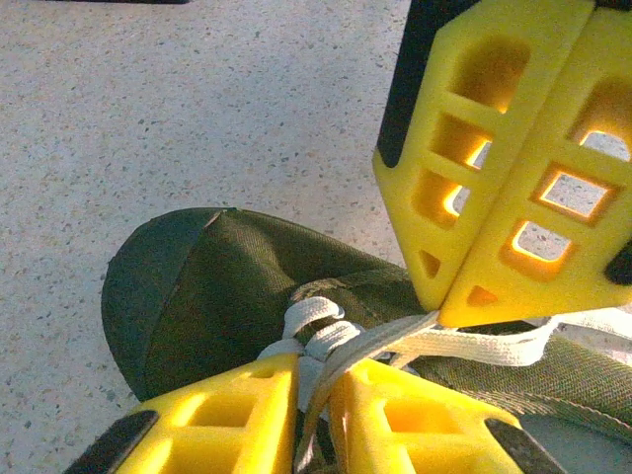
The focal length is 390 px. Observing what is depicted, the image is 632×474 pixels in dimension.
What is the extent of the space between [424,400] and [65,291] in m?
0.21

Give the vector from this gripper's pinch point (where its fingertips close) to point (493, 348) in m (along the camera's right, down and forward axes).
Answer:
(0.048, -0.004, 0.012)

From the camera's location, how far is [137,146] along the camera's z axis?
24.7cm

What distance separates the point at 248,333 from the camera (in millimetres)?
147

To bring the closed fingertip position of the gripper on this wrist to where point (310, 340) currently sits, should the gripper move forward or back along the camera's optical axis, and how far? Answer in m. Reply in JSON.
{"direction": "forward", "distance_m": 0.026}

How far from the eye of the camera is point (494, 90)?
6.3cm

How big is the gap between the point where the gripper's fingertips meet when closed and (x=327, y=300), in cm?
4.3

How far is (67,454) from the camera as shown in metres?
0.17

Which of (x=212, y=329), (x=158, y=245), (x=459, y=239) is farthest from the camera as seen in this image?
(x=158, y=245)

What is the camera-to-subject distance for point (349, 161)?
0.750ft

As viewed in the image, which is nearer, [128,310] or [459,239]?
[459,239]

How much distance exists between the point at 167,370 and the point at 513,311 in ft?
0.42

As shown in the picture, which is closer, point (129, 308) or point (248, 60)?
point (129, 308)

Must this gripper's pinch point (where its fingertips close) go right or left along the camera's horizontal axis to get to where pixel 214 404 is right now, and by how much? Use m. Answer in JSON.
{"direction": "left", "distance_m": 0.020}

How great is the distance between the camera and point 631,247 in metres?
0.05

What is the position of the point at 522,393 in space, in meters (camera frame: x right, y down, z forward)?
(0.066, 0.050, 0.121)

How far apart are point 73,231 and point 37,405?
0.306 feet

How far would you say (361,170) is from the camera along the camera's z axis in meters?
0.23

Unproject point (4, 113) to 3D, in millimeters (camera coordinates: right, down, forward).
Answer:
(-222, -88, 271)

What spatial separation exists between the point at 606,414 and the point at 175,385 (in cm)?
14.7

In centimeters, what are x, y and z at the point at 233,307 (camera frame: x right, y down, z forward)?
(-3.3, 2.8, 15.2)

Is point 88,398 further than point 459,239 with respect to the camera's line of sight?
Yes

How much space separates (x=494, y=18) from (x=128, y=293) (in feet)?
0.53

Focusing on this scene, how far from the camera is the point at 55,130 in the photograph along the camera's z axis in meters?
0.26

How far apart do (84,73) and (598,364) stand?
0.35m

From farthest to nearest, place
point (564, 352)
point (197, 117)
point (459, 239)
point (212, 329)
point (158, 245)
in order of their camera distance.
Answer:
point (197, 117) > point (158, 245) > point (212, 329) > point (564, 352) > point (459, 239)

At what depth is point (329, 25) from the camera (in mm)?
285
